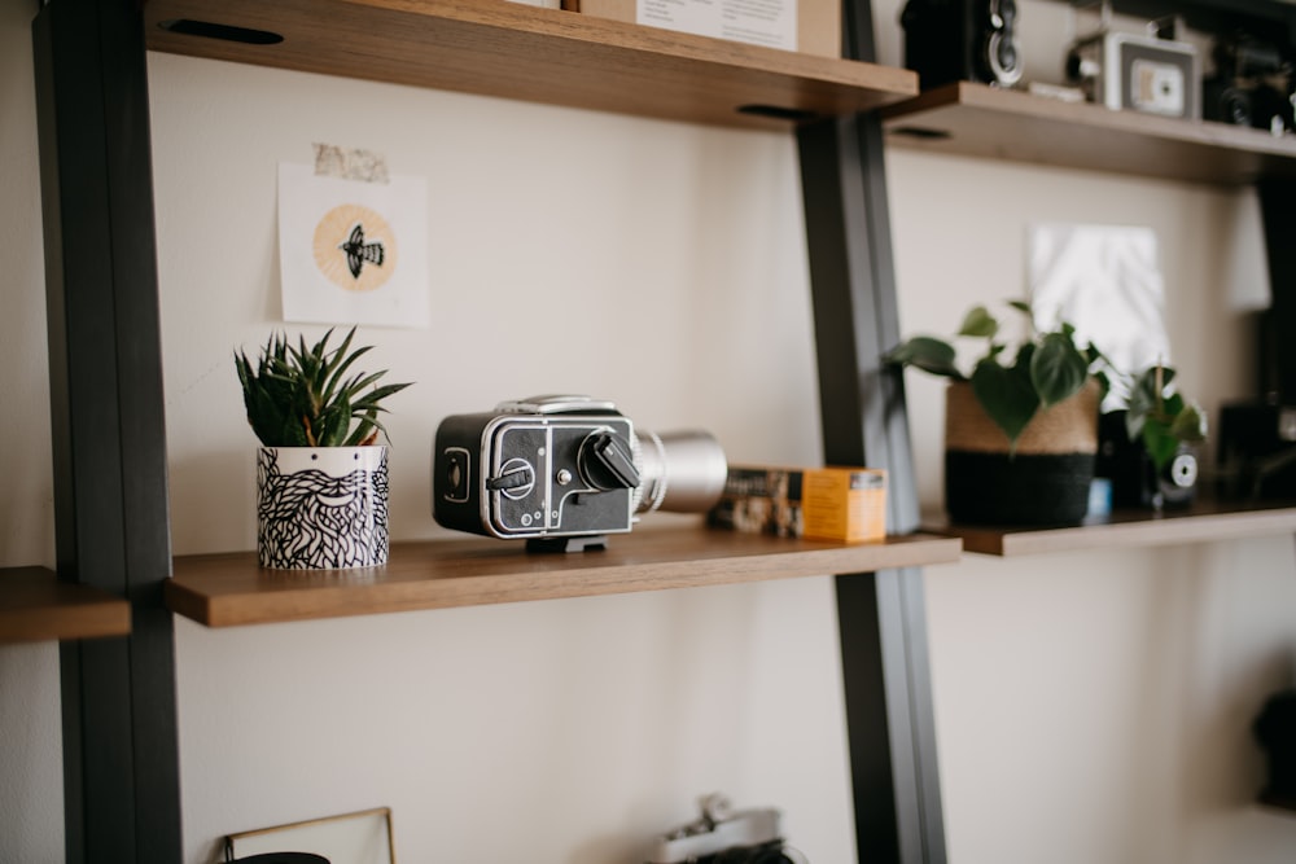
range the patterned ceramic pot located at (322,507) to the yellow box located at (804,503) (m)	0.3
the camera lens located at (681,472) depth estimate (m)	1.2
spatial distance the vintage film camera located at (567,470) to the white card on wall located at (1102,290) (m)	0.7
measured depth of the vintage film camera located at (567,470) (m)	1.1
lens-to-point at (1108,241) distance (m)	1.5
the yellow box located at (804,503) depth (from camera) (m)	1.2
